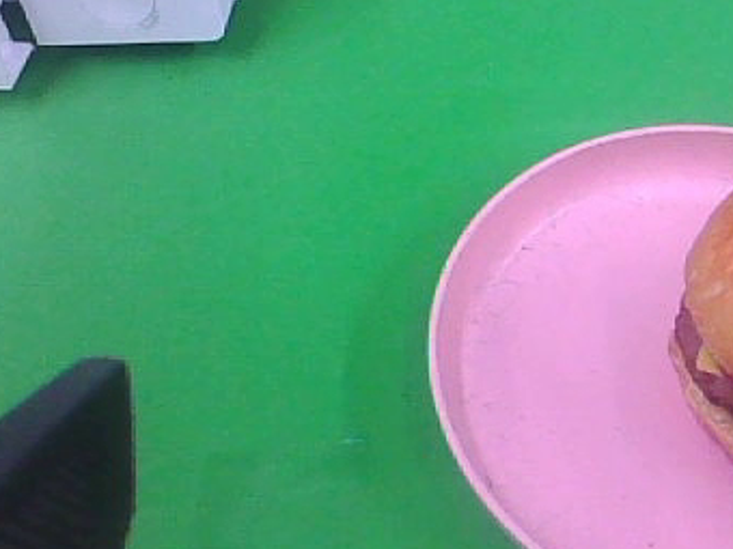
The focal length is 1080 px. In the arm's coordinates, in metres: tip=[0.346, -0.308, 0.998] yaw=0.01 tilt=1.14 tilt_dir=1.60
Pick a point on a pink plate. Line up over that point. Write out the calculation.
Pink plate: at (561, 397)
Spot straight below the gripper: below the picture
Offset right in the picture ≈ 0.034 m
Offset up in the picture ≈ 0.147 m
Picture right, in the arm's axes = (cos(yaw), sin(yaw)) = (cos(0.01), sin(0.01)) = (1.000, 0.010)
Picture up, in the arm's axes = (-sin(yaw), cos(yaw)) = (-0.010, 1.000)
Move = offset right × picture right + offset up × picture up = 0.034 × (1.000, 0.010) + 0.147 × (-0.010, 1.000) = (0.033, 0.147) m
Target = tip + move = (0.346, -0.308) + (0.033, 0.147) = (0.379, -0.161) m
Length of the move = √(0.033² + 0.147²) = 0.151 m
Lined up before the move (within 0.02 m)? 0.151 ≥ 0.02, so no
